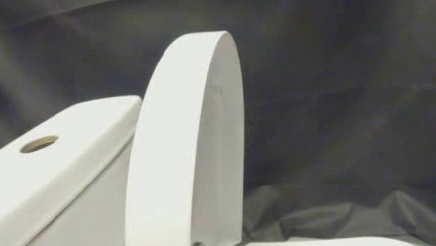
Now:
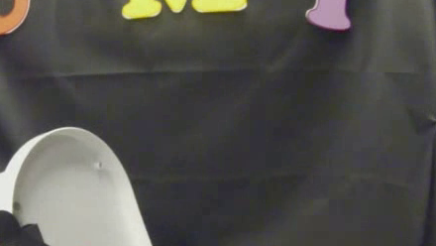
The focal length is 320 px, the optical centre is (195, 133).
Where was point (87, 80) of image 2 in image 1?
[94, 12]
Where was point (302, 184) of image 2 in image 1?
[363, 103]
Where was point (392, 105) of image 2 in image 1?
out of view
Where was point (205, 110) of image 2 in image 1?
[244, 26]
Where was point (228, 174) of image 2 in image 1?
[280, 97]
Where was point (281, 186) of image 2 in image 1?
[341, 107]
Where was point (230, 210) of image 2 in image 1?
[286, 140]
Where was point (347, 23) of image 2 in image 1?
out of view
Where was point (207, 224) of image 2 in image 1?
[262, 159]
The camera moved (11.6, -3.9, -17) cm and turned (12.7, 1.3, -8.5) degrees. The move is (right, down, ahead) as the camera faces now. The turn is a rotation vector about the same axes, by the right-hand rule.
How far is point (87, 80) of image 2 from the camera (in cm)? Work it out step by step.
In image 1: (94, 12)
Lens distortion: too large to triangulate
Depth: about 108.0 cm
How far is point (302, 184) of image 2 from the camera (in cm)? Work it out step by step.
In image 1: (363, 103)
Lens distortion: too large to triangulate
Depth: about 105.5 cm
